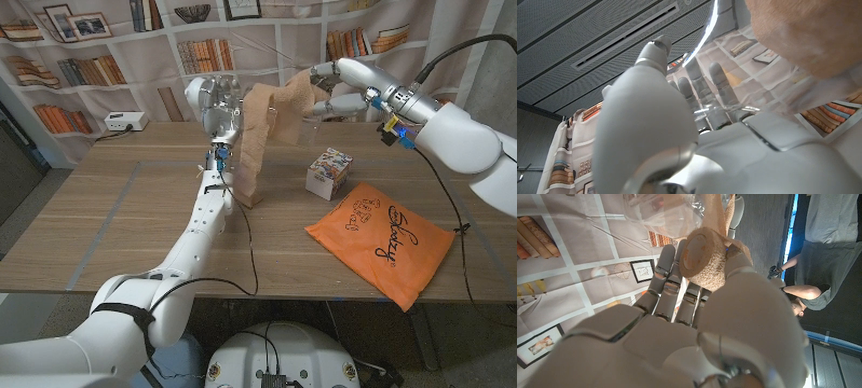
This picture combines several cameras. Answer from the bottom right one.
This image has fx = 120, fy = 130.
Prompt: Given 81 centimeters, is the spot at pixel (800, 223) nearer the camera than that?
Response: no

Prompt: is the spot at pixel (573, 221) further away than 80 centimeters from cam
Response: no

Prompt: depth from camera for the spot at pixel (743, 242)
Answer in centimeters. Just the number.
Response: 185.7

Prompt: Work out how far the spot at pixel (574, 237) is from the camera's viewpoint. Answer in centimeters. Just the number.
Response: 39.6

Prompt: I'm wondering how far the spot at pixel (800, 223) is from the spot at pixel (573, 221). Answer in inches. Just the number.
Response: 80.9

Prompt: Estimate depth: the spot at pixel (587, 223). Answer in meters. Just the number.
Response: 0.421

